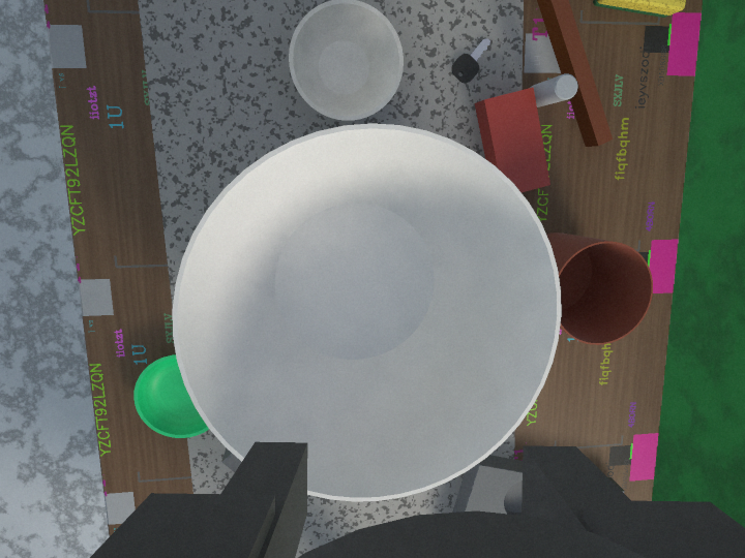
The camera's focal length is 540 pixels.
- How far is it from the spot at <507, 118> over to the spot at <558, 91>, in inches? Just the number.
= 1.8
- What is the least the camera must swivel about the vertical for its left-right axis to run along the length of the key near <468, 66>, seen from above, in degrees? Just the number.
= 50
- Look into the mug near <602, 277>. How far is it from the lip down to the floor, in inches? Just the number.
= 3.4
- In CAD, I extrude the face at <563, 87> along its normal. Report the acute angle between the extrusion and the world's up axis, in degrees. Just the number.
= 0
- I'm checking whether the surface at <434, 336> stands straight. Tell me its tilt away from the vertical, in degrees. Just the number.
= 37
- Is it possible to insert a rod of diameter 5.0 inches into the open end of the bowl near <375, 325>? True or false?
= true
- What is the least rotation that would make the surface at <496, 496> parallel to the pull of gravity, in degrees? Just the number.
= 90
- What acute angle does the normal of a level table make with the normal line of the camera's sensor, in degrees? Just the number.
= 13
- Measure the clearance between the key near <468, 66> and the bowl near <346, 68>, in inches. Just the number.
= 2.2
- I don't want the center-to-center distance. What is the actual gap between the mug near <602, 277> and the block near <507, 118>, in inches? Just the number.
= 1.8
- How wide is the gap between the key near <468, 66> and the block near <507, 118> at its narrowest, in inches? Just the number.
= 0.7
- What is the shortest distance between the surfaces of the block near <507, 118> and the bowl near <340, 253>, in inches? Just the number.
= 1.9
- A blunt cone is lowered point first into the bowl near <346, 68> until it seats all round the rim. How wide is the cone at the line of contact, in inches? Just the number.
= 3.3
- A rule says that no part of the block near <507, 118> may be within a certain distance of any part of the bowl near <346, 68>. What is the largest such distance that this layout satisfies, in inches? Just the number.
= 2.9
